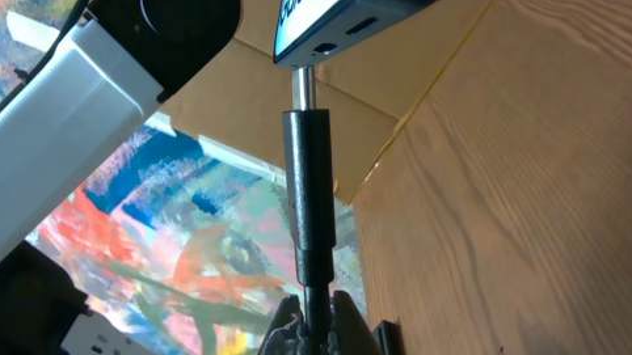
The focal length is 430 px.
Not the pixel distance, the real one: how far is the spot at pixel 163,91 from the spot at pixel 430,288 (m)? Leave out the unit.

0.422

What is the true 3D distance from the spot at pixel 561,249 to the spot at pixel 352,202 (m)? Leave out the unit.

0.528

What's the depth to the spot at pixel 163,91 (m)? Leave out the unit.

0.211

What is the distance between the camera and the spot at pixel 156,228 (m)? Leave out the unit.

0.954

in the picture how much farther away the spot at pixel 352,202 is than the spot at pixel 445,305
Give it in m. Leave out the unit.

0.399

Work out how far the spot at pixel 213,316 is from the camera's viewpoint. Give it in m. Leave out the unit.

1.110

